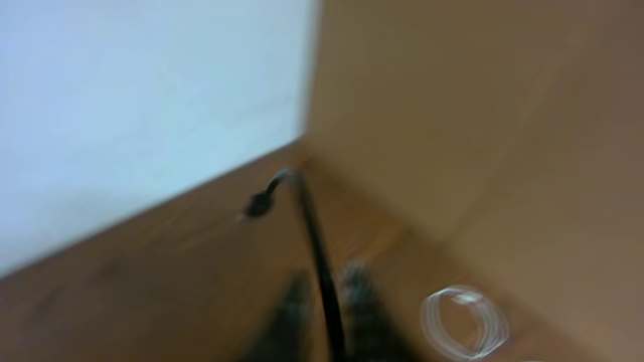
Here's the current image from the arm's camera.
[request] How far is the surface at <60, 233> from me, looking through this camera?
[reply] The surface at <60, 233> sits about 47.4 centimetres away.
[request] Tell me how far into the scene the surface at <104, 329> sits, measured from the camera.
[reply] It's 41.8 centimetres away.
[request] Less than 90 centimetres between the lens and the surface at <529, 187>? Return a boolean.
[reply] True
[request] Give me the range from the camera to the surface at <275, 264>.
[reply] Approximately 53.6 centimetres.
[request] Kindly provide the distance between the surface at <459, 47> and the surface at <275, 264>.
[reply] Somewhere around 43.1 centimetres.
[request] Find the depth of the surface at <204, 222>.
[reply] I'd say 57.4 centimetres.
